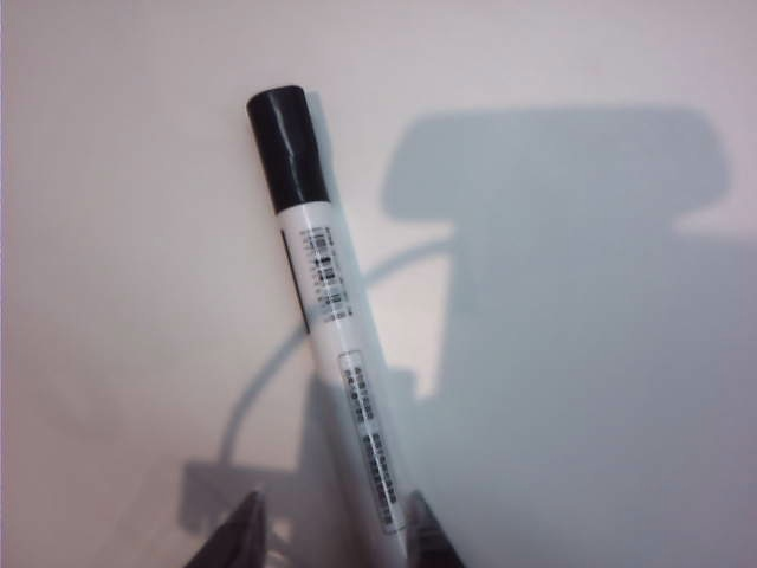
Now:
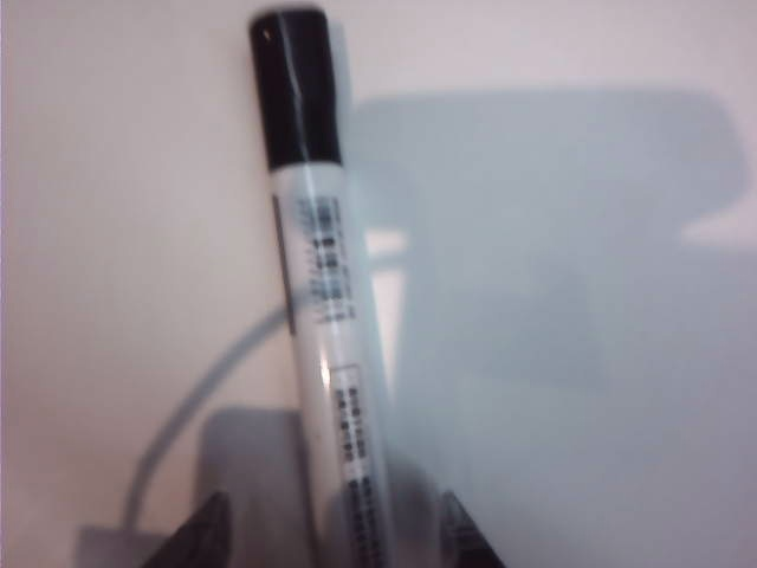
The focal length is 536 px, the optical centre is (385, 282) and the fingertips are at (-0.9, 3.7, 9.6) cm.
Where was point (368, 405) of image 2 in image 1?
[371, 379]
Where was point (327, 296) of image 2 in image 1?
[329, 300]
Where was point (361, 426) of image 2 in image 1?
[367, 396]
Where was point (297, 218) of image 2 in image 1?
[301, 245]
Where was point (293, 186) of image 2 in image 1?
[295, 222]
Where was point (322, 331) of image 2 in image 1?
[330, 327]
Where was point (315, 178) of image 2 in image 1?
[310, 214]
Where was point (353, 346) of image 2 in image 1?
[354, 336]
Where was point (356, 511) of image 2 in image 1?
[371, 459]
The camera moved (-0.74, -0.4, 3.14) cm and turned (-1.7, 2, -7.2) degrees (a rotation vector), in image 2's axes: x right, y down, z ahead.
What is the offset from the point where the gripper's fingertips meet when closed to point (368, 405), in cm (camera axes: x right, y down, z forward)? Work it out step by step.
Same point in image 1: (371, 379)
Lens distortion: small
With the camera's turn undone = (371, 379) rotated by (1.7, -2, 7.2) degrees = (341, 359)
Parallax in y = 359 − 405 = -46 px
Pixels from centre = 359 − 282 = 77 px
Depth = (focal length × move down − pixels from centre × move ahead) / parallax = (536 × (-0.4) − 77 × 3.14) / (-46) = (-214.4 − 241.78) / (-46) = -456.18 / (-46) = 9.9 cm
Right of the camera = (x − centre x) × depth / focal length = (368 − 385) × 9.9 / 536 = -0.3 cm
Down from the camera = (y − centre y) × depth / focal length = (405 − 282) × 9.9 / 536 = 2.3 cm
Offset = (right, down, depth) − fingertips = (-0.3, 2.3, 9.9) − (-0.9, 3.7, 9.6) = (0.6, -1.4, 0.3) cm
Between the fingers? maybe
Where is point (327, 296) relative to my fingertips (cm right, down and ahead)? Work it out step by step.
Same point in image 1: (329, 300)
Lens distortion: small
With the camera's turn undone = (329, 300) rotated by (1.7, -2, 7.2) degrees = (309, 276)
Parallax in y = 276 − 296 = -20 px
Pixels from centre = 276 − 282 = -6 px
Depth = (focal length × move down − pixels from centre × move ahead) / parallax = (536 × (-0.4) − (-6) × 3.14) / (-20) = (-214.4 − (-18.84)) / (-20) = -195.56 / (-20) = 9.8 cm
Right of the camera = (x − centre x) × depth / focal length = (327 − 385) × 9.8 / 536 = -1.1 cm
Down from the camera = (y − centre y) × depth / focal length = (296 − 282) × 9.8 / 536 = 0.3 cm
Offset = (right, down, depth) − fingertips = (-1.1, 0.3, 9.8) − (-0.9, 3.7, 9.6) = (-0.2, -3.4, 0.2) cm
Between the fingers? no
